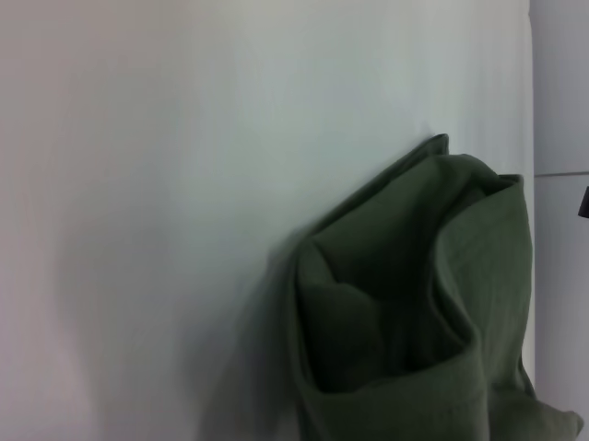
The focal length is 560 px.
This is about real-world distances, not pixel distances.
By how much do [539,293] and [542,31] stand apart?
13.25 inches

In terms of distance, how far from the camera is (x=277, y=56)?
19.5cm

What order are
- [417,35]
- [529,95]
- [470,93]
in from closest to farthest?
[417,35]
[470,93]
[529,95]

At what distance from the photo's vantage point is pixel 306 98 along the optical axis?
0.212 meters

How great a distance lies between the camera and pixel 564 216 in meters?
0.714

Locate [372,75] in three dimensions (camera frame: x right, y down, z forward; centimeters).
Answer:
(3.7, -6.9, 26.7)

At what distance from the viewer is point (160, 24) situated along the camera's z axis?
0.151 metres

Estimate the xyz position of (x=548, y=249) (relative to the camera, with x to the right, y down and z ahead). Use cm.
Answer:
(32.1, 3.6, 72.0)

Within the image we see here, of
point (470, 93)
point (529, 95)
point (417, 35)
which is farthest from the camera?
point (529, 95)

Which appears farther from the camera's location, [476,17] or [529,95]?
[529,95]

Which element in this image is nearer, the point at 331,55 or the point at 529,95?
the point at 331,55

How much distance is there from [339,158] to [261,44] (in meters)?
0.067

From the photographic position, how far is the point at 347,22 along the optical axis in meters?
0.245

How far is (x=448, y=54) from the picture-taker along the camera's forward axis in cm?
38.1

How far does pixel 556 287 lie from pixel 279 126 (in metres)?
0.627

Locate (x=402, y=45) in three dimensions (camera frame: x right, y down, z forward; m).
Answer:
(0.057, -0.094, 0.303)

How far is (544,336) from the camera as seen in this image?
71.9 centimetres

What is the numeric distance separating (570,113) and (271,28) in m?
0.635

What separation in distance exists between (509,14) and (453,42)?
24.2cm

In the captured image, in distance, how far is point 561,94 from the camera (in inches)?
28.37

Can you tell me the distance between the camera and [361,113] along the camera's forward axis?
256 mm

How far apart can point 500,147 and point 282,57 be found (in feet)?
1.269

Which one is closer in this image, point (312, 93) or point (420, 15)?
point (312, 93)
